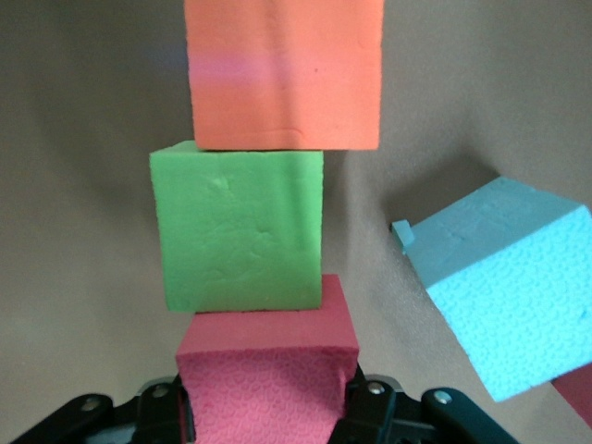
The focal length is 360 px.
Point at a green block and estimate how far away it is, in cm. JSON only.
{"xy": [241, 227], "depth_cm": 11.6}
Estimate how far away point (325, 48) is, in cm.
9.5
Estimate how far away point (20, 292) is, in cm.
21.0
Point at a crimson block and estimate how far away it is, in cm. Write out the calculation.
Pixel: (266, 375)
Opposite edges: (187, 391), (357, 352)
Apparent size = sqrt((357 - 187)^2 + (391 - 352)^2) = 174 px
True size ≈ 5.5 cm
Depth = focal length * true size / apparent size = 360 * 5.5 / 174 = 11.4 cm
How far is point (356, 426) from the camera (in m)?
0.089
